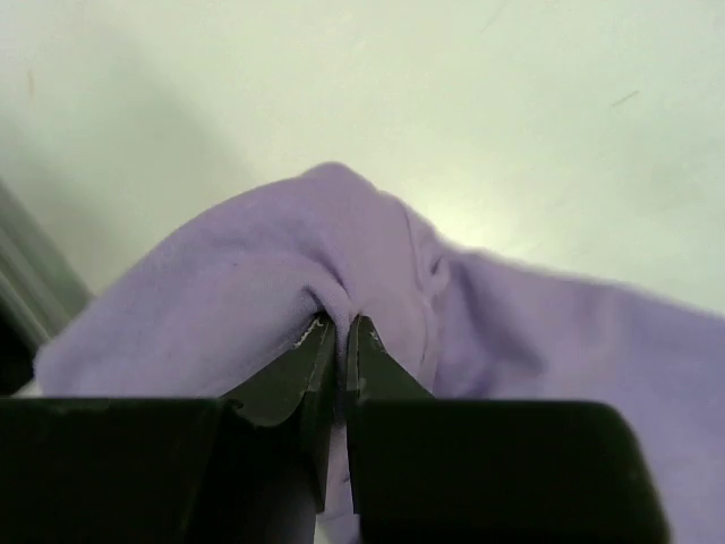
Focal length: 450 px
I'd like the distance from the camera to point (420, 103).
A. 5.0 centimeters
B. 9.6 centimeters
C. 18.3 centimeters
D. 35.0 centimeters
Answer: D
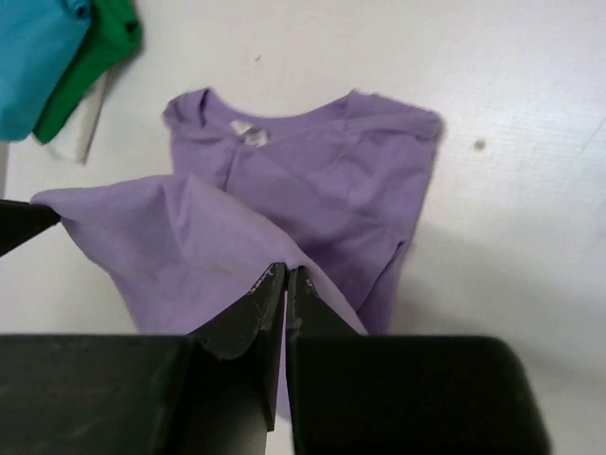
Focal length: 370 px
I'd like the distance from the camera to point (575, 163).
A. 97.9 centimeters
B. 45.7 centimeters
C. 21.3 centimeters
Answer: C
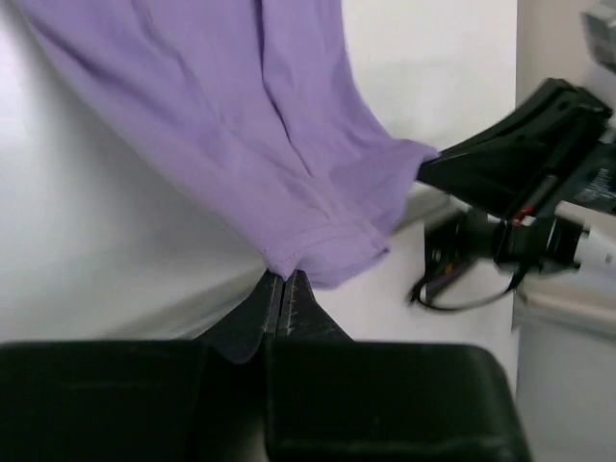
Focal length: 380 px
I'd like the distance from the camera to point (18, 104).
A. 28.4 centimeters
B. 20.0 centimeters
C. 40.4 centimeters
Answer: B
